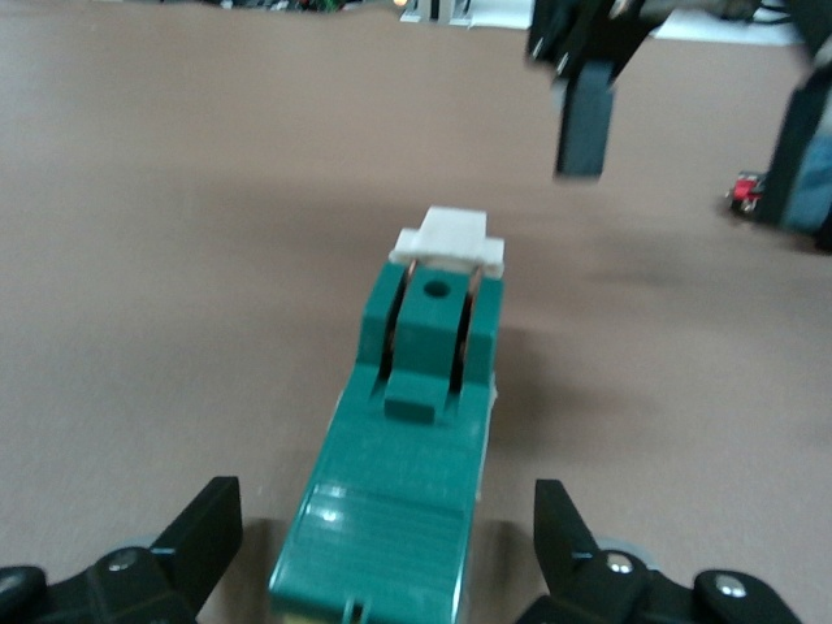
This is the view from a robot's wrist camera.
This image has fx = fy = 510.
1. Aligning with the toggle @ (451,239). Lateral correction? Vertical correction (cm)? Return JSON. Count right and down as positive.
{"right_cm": 2.2, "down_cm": -8.8}
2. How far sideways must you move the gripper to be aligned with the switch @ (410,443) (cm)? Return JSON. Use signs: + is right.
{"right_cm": 0.8}
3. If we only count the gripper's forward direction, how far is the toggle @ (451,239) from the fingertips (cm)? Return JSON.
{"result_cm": 2.4}
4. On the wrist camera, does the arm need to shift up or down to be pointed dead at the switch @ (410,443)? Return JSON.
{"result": "up"}
